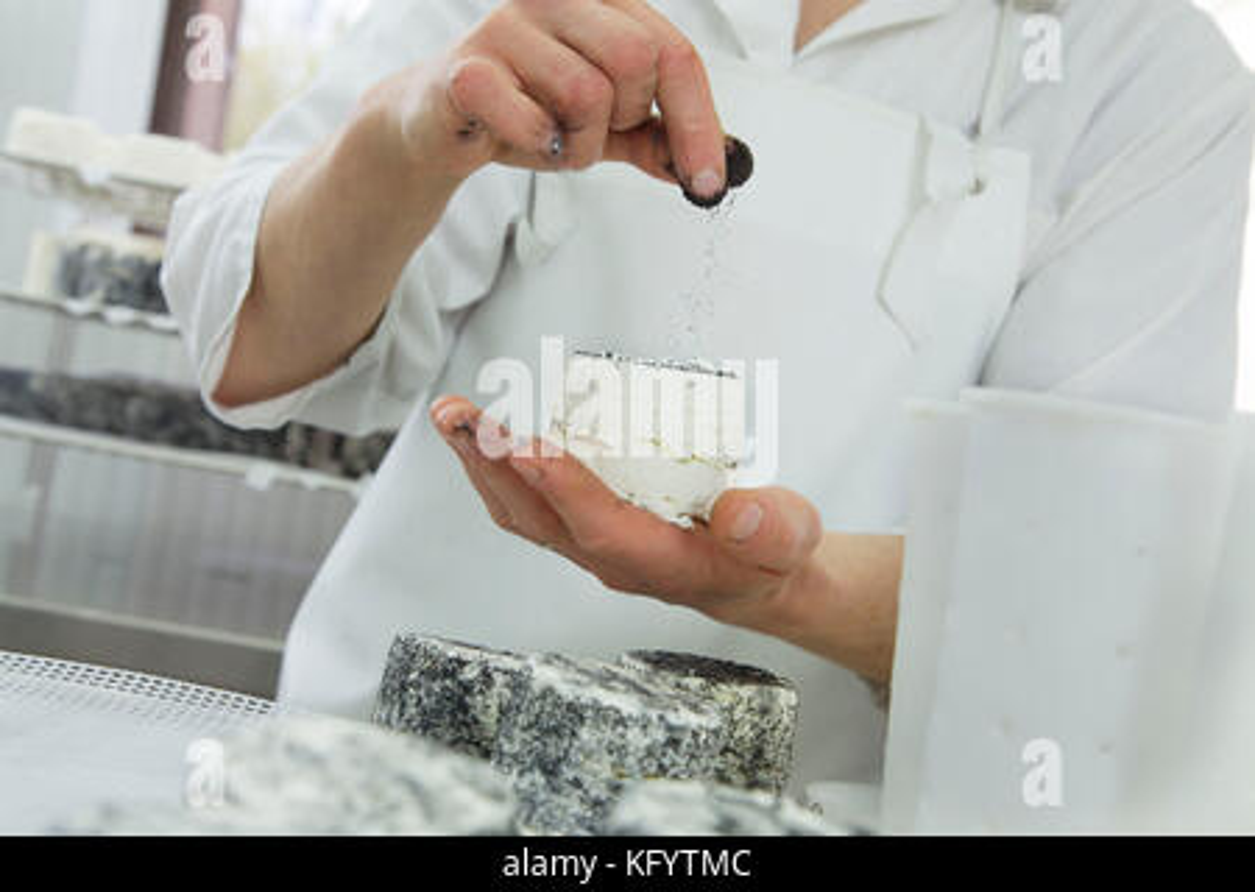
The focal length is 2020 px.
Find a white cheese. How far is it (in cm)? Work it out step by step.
Position in the image: (653, 430)
Endpoints: (567, 391), (734, 466)
Size in pixels = sqrt((734 - 567)**2 + (466 - 391)**2) = 183 px
True size ~ 7.5 cm
Depth = focal length * true size / size in pixels = 2020 * 7.5 / 183 = 82.8 cm
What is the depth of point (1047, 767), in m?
0.58
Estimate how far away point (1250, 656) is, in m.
0.58
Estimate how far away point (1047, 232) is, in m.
1.07
